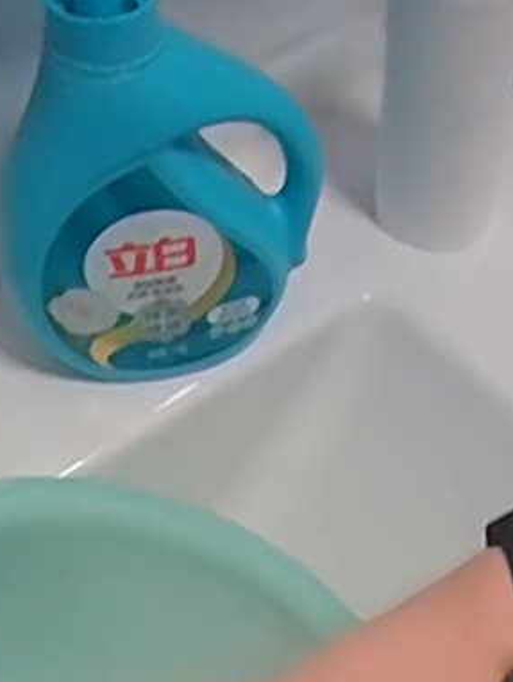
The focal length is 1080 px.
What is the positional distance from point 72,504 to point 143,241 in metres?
0.129

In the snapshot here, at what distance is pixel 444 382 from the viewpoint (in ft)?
2.016

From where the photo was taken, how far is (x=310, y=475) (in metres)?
0.675

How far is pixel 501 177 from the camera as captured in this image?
25.05 inches

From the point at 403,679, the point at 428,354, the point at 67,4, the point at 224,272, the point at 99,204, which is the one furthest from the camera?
the point at 428,354

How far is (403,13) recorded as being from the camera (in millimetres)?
532

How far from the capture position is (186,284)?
52.7cm

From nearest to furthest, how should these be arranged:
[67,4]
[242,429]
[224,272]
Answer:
[67,4] → [224,272] → [242,429]

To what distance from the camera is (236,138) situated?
54.0 cm

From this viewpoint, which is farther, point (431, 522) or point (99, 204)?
point (431, 522)

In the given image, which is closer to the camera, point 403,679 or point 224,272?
point 403,679

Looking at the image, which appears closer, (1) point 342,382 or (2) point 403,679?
(2) point 403,679

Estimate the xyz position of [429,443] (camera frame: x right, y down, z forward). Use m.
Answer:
(0.103, 0.061, 0.632)

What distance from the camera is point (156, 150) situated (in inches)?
18.31

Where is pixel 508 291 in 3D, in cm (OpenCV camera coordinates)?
(15.5, -3.0, 65.4)

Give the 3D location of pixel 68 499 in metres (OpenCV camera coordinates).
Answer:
(-0.088, 0.075, 0.516)

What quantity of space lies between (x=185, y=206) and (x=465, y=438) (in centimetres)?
23.1

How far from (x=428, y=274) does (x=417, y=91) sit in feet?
0.409

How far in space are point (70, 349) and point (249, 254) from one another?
103 mm

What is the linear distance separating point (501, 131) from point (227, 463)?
0.267 metres

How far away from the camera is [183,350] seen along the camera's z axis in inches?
22.28

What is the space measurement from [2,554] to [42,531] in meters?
0.023

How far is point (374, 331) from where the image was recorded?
62.6 cm
